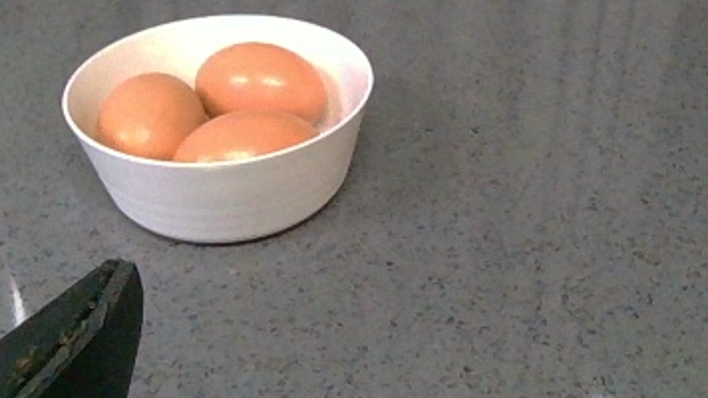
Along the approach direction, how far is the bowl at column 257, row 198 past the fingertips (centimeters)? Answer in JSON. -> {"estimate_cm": 14.6}
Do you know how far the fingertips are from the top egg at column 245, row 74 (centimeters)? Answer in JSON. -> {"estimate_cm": 24.1}
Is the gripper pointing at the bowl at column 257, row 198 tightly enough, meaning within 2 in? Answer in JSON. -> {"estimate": false}
